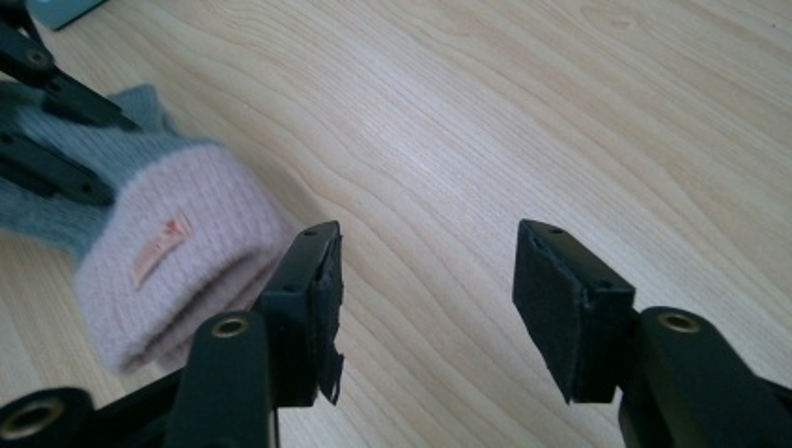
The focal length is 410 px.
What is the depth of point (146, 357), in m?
0.14
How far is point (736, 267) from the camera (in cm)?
17.2
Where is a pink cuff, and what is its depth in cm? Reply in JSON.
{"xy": [180, 264], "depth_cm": 14.6}
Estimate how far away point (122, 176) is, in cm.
16.0
